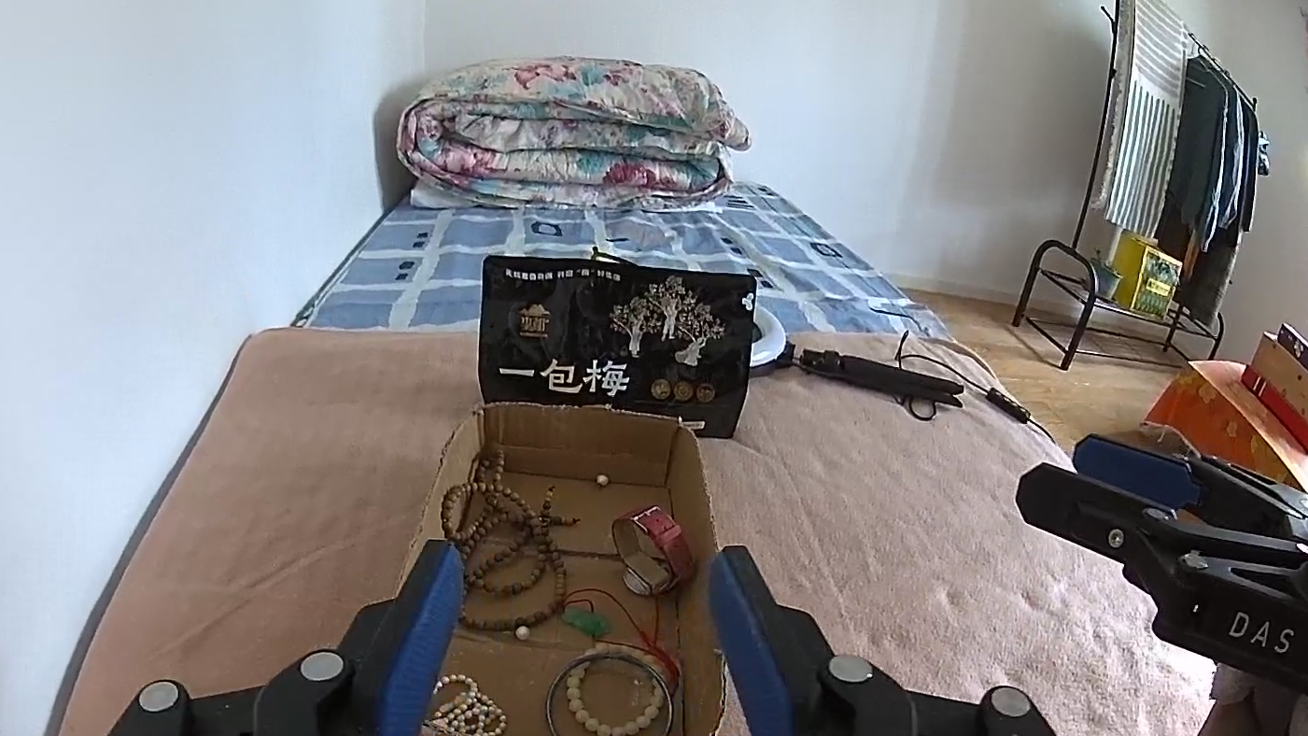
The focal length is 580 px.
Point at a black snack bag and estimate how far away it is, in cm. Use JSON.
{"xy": [617, 362], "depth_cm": 49.9}
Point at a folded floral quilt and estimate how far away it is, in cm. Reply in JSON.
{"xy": [570, 134], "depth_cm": 110.7}
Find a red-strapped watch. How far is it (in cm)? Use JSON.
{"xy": [659, 544], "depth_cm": 34.0}
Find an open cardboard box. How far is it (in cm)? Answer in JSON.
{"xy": [696, 474], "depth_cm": 39.1}
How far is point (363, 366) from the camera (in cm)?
58.4
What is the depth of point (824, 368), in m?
0.624
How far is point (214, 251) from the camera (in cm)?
50.2
